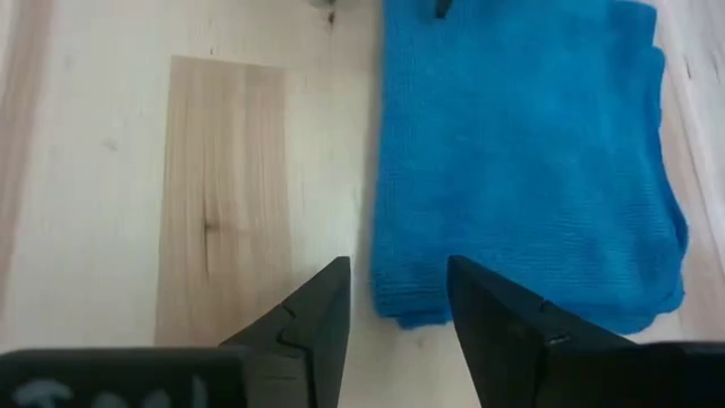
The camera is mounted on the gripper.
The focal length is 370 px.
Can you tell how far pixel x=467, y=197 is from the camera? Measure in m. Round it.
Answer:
about 0.14 meters
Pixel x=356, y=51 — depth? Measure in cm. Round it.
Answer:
about 15 centimeters
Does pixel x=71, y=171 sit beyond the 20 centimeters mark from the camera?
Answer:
no
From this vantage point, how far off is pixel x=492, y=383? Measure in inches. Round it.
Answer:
about 3 inches
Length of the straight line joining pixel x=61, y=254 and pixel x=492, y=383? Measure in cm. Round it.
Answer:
about 12 centimeters
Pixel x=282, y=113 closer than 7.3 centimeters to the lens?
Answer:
no
